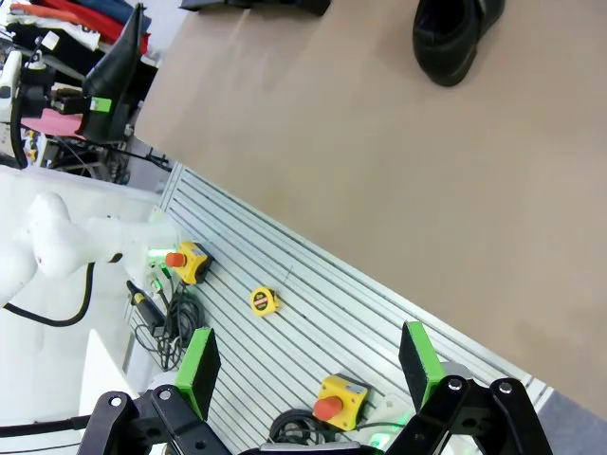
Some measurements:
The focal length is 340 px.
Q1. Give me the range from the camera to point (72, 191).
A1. About 1.525 m from the camera.

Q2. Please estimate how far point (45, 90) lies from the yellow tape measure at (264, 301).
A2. Somewhere around 0.580 m.

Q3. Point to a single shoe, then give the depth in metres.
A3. (455, 34), 0.329 m

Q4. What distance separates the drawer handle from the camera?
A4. I can't see the drawer handle here.

